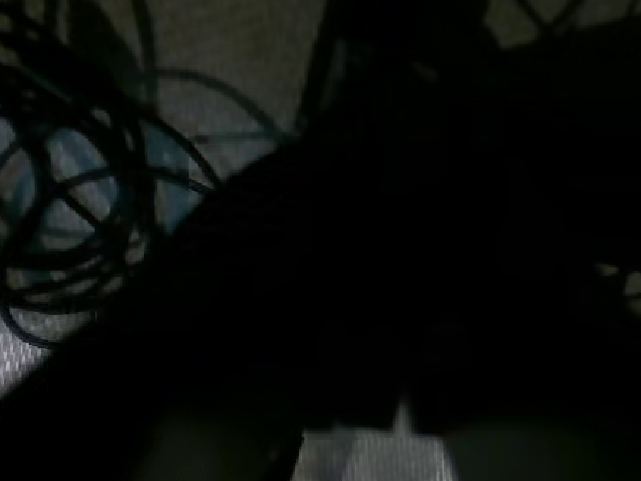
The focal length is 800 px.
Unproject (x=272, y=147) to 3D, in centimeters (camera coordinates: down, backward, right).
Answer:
(-7.9, -67.5, -3.9)

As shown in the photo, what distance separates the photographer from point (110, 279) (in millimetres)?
680

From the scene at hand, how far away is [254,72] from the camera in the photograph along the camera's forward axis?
0.658m

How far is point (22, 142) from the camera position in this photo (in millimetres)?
644

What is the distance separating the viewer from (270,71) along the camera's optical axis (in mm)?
660

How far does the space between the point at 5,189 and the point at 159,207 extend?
11.8 centimetres

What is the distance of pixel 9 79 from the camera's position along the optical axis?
2.054 feet

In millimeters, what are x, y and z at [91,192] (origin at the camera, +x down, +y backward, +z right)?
(-39, -661, -182)

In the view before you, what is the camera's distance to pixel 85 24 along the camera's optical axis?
629 millimetres

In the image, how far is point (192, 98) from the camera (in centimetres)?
65.6

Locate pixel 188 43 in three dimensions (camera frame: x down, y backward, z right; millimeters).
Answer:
(-158, -645, -103)

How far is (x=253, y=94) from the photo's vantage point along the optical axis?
0.663m

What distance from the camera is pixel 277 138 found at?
2.212ft

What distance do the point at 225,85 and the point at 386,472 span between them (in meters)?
0.411
